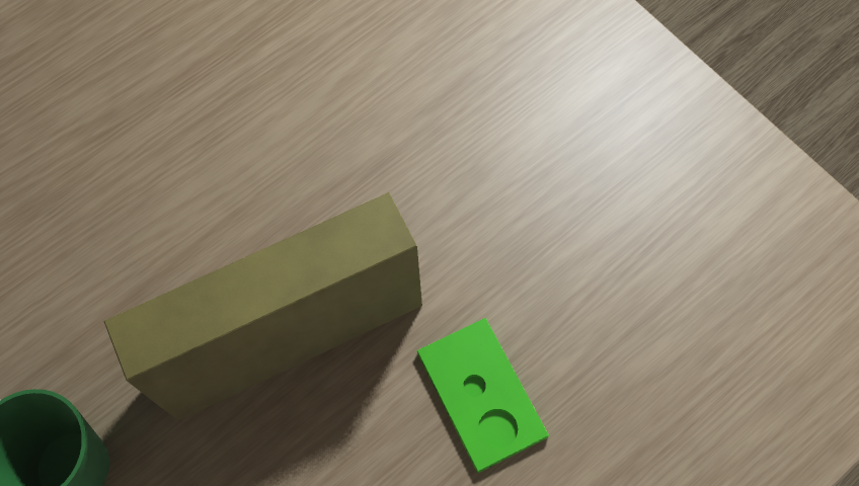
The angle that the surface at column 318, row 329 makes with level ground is 90 degrees.
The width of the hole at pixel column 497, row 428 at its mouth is 3.2 centimetres.
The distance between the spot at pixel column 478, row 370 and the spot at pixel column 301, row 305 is 17.5 centimetres.
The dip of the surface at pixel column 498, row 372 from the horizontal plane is 0 degrees.
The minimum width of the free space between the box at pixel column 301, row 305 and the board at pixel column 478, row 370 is 3.5 centimetres.
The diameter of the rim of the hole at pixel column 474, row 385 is 1.8 centimetres.
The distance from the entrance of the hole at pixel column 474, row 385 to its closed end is 0.7 centimetres.
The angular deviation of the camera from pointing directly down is 22 degrees.
